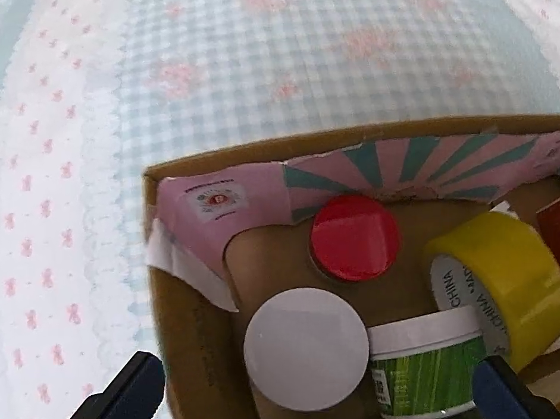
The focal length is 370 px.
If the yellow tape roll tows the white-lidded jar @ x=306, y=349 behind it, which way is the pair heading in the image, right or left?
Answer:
right
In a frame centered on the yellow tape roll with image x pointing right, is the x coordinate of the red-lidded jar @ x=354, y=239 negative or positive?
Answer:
negative
